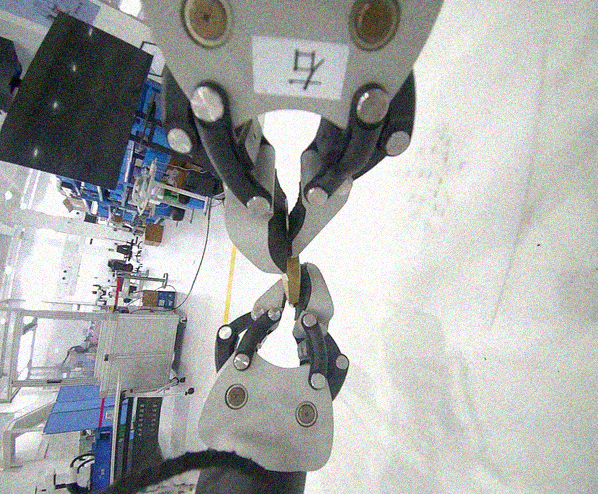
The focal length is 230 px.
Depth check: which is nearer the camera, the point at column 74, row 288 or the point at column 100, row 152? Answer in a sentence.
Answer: Of the point at column 74, row 288 and the point at column 100, row 152, nearest the camera position is the point at column 100, row 152.
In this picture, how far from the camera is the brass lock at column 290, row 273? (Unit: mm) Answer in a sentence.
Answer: The camera is separated from the brass lock at column 290, row 273 by 146 mm.
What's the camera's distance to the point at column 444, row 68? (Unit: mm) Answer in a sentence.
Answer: The estimated depth of the point at column 444, row 68 from the camera is 252 mm.
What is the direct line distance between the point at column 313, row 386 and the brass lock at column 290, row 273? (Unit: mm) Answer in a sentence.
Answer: The straight-line distance between the point at column 313, row 386 and the brass lock at column 290, row 273 is 72 mm.
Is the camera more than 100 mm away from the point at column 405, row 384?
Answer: yes
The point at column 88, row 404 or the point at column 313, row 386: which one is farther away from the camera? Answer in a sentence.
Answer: From the camera's viewpoint, the farther of the point at column 88, row 404 and the point at column 313, row 386 is the point at column 88, row 404.
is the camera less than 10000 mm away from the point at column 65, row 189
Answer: yes
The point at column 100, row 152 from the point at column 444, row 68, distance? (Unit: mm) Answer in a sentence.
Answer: From the point at column 100, row 152 to the point at column 444, row 68 it is 2422 mm.
